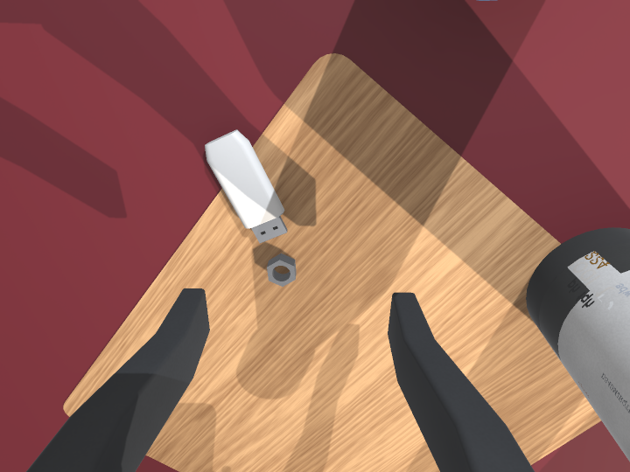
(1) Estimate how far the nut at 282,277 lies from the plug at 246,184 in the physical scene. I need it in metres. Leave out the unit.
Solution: 0.050
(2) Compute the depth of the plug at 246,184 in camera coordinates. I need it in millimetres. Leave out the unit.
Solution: 184
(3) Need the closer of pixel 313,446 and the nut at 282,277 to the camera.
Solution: nut at 282,277
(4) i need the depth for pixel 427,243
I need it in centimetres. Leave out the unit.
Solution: 20.2
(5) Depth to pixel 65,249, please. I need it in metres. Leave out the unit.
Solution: 0.210
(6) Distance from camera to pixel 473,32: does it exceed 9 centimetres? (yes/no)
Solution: yes
